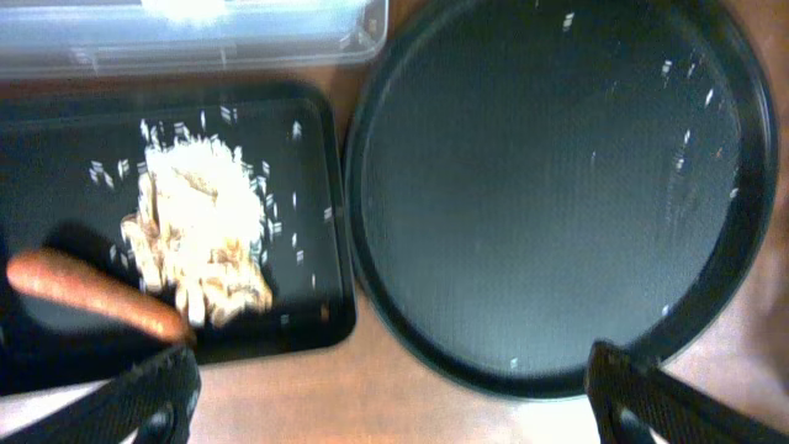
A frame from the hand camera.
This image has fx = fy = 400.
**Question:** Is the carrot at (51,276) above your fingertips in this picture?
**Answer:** yes

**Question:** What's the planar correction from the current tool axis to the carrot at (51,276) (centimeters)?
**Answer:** left: 22.7 cm and down: 7.5 cm

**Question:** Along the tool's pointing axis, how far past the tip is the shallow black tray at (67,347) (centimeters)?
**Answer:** 15.3 cm

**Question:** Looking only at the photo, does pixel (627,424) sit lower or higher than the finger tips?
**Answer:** lower

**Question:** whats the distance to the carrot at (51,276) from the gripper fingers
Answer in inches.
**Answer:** 11.1 in

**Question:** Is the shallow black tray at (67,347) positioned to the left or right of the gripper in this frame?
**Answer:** left

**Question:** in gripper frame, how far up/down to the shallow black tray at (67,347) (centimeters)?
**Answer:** down: 14.1 cm

